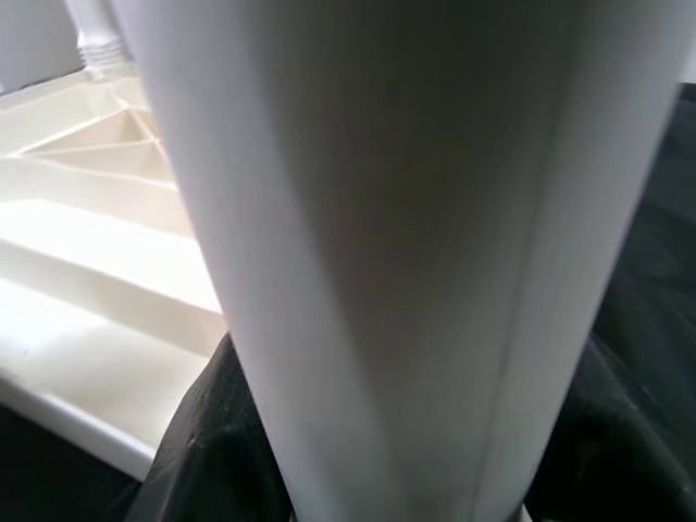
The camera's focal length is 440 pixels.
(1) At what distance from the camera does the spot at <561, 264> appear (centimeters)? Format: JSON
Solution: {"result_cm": 5.3}
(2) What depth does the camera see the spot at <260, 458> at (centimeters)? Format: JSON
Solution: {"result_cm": 5.9}
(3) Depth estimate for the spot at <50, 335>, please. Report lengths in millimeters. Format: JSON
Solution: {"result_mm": 213}
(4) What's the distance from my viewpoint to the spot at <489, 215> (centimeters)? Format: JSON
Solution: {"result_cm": 4.8}
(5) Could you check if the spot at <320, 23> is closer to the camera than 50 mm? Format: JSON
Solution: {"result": true}
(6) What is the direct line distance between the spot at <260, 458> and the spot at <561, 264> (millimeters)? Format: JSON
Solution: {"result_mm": 46}
